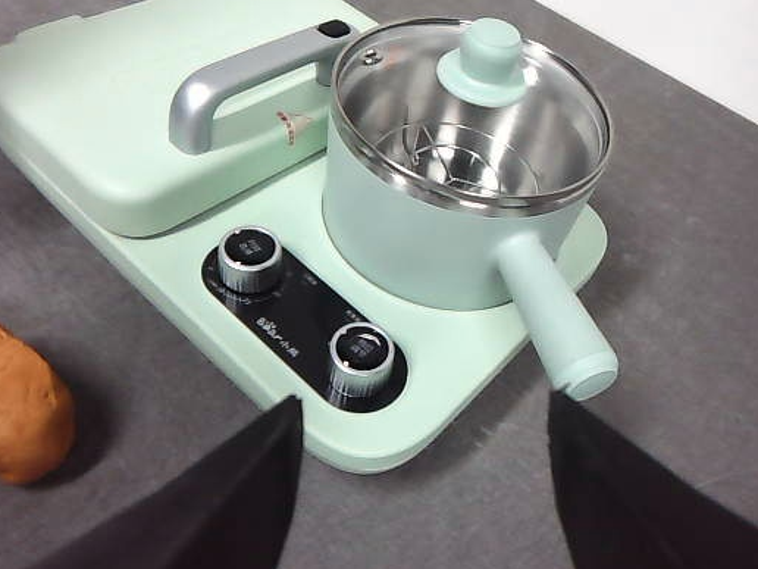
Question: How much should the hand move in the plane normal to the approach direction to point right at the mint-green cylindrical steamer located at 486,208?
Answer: 3.0 cm right / 2.1 cm down.

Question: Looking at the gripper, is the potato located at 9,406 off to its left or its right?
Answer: Left.

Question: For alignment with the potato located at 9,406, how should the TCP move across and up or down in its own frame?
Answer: 19.1 cm left / 10.3 cm down.

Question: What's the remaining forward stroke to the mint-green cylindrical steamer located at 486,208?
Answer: 20.2 cm.

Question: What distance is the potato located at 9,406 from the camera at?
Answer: 30.6 cm.

